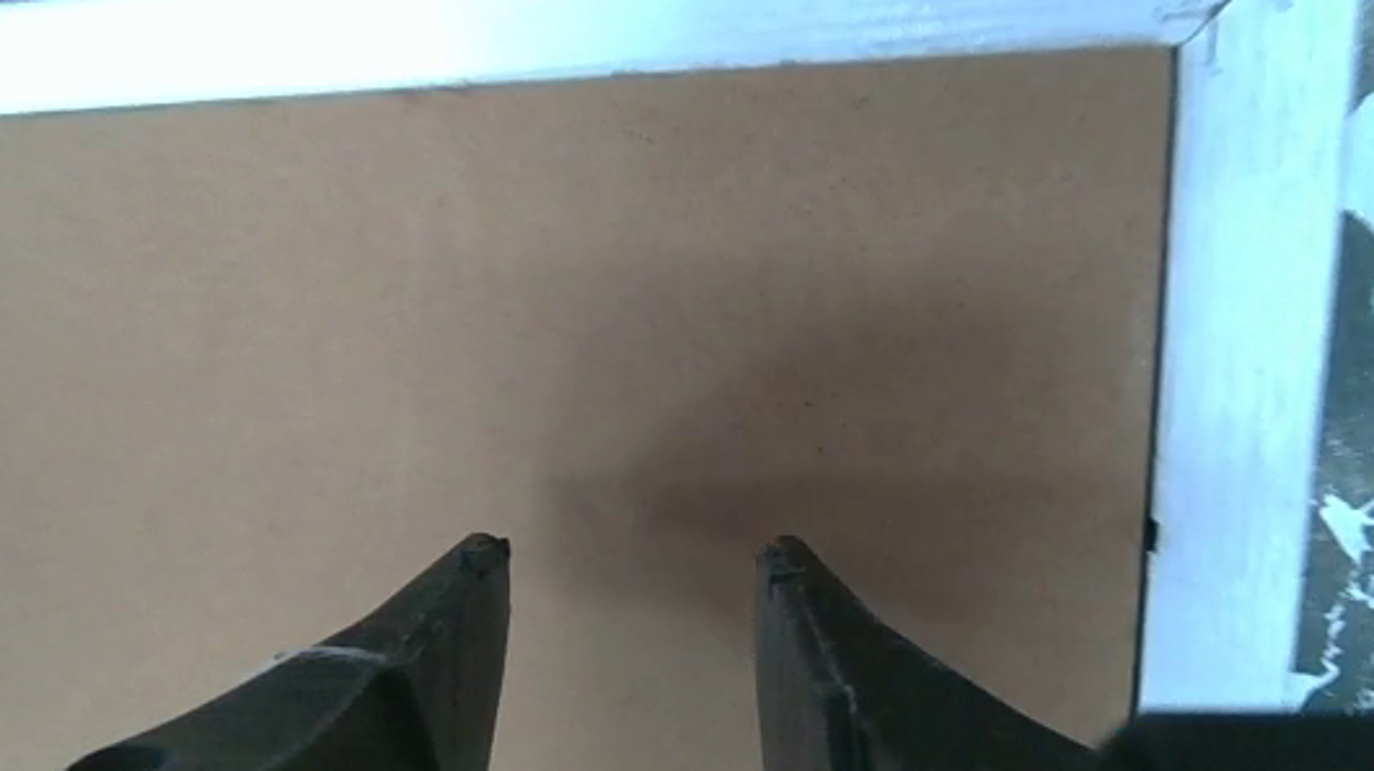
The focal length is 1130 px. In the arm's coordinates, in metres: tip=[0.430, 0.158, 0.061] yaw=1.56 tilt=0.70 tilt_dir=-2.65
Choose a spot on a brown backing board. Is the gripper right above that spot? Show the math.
Brown backing board: at (120, 371)
Going straight down, the gripper lands at: (688, 504)
Gap right in the image ≈ -0.107 m
Gap up in the image ≈ 0.013 m
Image right, in the arm's axes = (cos(yaw), sin(yaw)) = (cos(1.56), sin(1.56)) = (0.011, 1.000)
Image up, in the arm's axes = (-sin(yaw), cos(yaw)) = (-1.000, 0.011)
Move = gap right × image right + gap up × image up = -0.107 × (0.011, 1.000) + 0.013 × (-1.000, 0.011) = (-0.014, -0.107) m
New position = tip + move = (0.430, 0.158) + (-0.014, -0.107) = (0.416, 0.051) m
Length of the move = √((-0.014)² + (-0.107)²) = 0.108 m
Lined up (within 0.02 m)? 0.108 ≥ 0.02, so no
